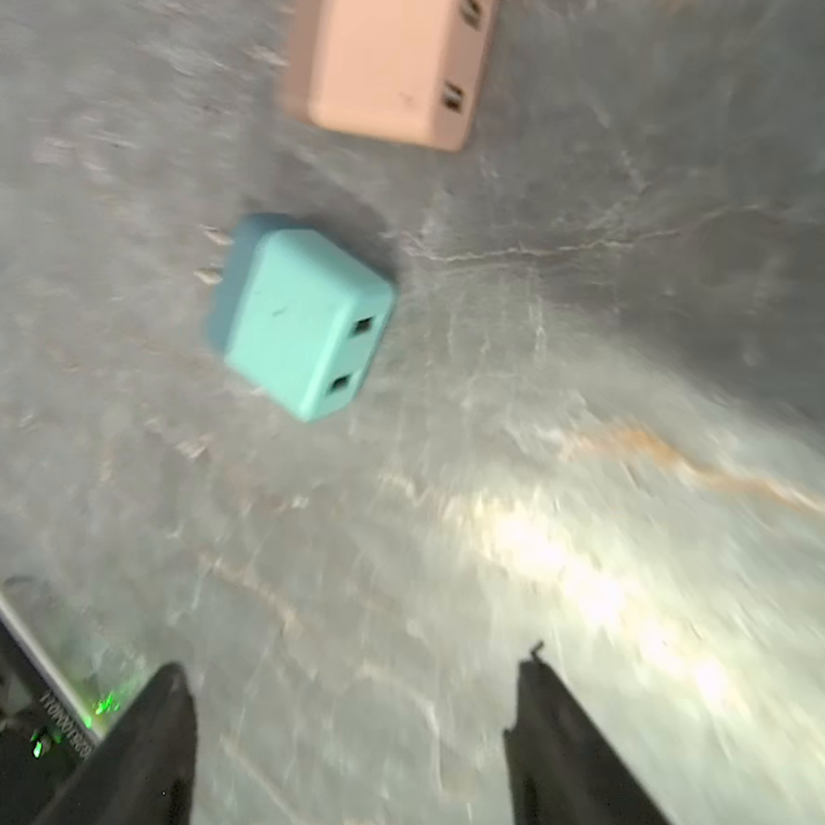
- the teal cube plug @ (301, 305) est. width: 4.8 cm
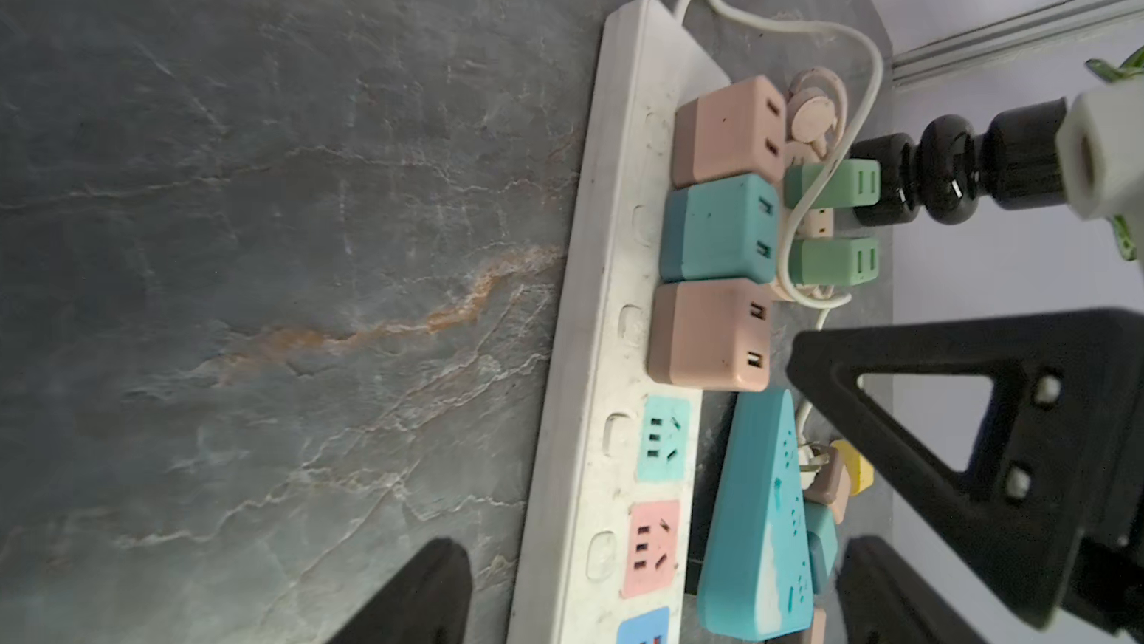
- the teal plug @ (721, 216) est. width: 4.9 cm
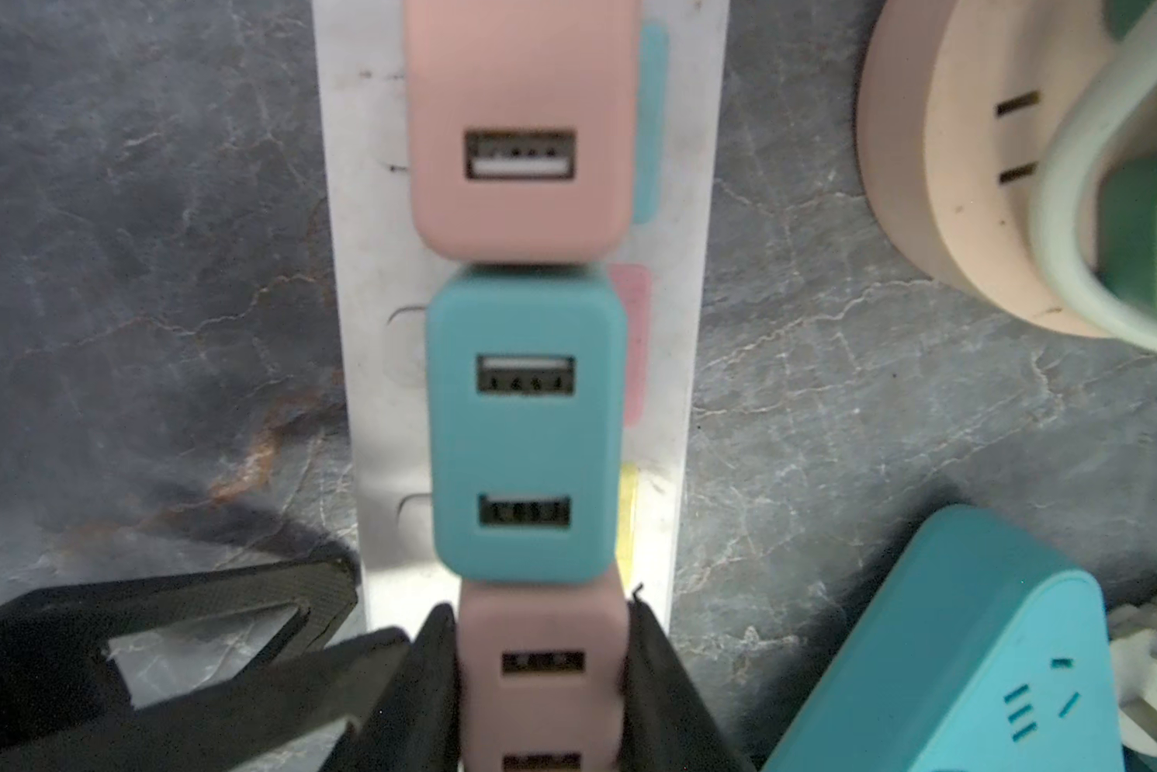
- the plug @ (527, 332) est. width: 2.5 cm
